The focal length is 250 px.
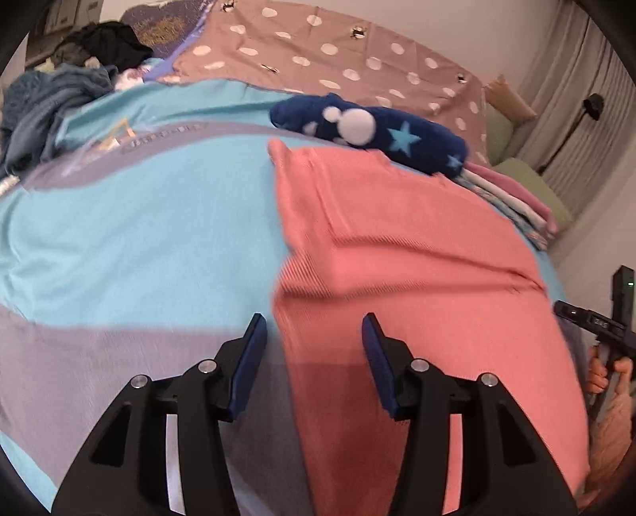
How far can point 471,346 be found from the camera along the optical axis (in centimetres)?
14.1

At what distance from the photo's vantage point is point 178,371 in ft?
0.326

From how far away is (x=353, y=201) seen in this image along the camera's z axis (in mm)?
202

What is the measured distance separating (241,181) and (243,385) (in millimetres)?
176

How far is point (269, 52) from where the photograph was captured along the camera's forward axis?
0.646 meters

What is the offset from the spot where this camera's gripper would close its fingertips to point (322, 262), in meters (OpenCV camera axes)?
(0.005, -0.032, 0.019)

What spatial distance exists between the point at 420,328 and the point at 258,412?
0.107 meters

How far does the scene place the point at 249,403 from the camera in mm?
96

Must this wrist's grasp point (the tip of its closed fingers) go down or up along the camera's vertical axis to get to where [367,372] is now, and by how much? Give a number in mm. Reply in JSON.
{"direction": "down", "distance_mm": 24}

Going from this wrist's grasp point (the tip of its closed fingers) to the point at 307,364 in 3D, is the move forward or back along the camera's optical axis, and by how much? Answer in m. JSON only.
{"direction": "back", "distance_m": 0.021}

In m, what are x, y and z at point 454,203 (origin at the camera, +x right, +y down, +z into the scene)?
(0.184, -0.071, 0.280)

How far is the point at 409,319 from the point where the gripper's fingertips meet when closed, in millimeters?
61

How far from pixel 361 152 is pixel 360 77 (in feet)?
2.470

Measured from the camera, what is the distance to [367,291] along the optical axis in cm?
14.6

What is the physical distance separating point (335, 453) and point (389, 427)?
0.099ft

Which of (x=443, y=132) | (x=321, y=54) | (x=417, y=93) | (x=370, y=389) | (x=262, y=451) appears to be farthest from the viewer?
(x=417, y=93)

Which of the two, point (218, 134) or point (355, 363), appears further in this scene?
point (218, 134)

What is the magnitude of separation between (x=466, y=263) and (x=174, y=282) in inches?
9.41

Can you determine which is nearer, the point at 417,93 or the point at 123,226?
the point at 123,226

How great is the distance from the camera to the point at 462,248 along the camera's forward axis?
20.6 cm

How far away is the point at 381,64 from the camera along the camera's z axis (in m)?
0.785

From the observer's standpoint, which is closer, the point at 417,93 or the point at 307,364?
the point at 307,364

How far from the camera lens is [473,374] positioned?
126 millimetres

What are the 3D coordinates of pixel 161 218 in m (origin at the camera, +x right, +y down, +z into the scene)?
(-0.129, -0.032, 0.175)

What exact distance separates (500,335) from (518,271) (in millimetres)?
123

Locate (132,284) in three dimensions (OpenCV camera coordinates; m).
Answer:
(-0.124, 0.019, 0.132)

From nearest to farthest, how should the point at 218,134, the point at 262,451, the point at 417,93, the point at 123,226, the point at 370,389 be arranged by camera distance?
1. the point at 262,451
2. the point at 370,389
3. the point at 123,226
4. the point at 218,134
5. the point at 417,93
